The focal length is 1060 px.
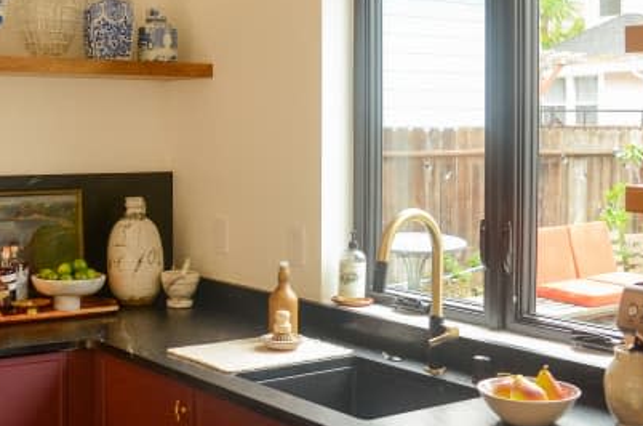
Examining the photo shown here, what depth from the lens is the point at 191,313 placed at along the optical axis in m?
3.51

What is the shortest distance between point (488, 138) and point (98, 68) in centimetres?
131

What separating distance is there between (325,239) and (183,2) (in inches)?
43.8

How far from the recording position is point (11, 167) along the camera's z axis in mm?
3473

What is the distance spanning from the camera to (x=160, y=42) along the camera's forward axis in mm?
3503

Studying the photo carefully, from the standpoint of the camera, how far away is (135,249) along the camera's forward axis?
11.6 ft

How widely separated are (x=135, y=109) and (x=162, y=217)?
1.32ft

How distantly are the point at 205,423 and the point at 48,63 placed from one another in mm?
1305

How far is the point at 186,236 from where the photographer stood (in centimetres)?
379

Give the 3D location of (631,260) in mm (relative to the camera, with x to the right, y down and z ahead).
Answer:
(698, 105, 2505)

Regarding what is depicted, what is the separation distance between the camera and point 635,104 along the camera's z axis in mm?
2457

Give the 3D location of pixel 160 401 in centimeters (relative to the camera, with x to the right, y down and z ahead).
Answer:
(-42, 49, 275)

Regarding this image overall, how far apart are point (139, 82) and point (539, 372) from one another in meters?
1.96

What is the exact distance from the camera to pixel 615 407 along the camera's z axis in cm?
210

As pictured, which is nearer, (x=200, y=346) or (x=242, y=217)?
(x=200, y=346)

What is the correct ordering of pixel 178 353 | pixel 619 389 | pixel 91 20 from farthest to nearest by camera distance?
pixel 91 20
pixel 178 353
pixel 619 389

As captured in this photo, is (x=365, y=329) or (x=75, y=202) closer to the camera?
(x=365, y=329)

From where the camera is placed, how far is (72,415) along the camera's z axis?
3.01 m

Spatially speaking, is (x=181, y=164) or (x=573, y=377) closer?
(x=573, y=377)

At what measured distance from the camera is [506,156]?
2.72 metres

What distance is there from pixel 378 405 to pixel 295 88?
100 cm

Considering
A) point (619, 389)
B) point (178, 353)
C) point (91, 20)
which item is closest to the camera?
point (619, 389)

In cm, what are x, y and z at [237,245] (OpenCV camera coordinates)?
(-28, 11, 353)
